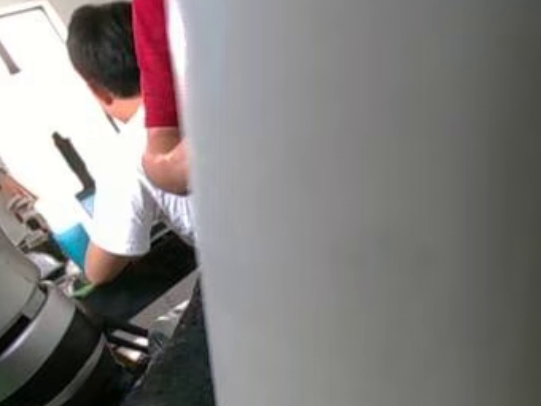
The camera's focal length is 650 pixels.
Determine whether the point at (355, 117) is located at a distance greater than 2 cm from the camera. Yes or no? yes
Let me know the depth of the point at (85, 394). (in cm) 32.7 cm
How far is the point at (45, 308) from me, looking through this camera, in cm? 31.9 cm
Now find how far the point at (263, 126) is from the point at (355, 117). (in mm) 10 mm
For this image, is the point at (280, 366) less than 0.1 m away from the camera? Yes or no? yes
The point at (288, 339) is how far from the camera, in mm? 60 mm
